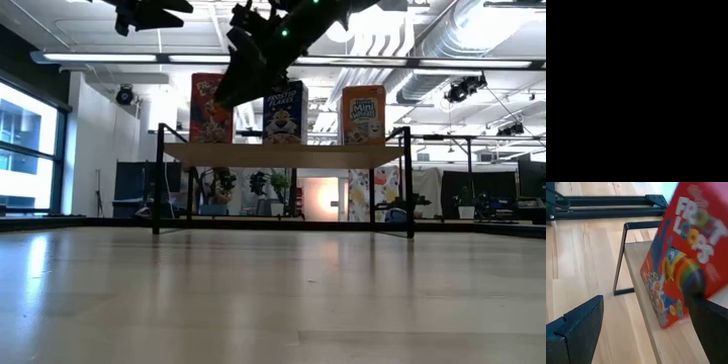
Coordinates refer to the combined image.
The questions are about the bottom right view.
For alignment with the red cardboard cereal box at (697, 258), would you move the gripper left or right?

right

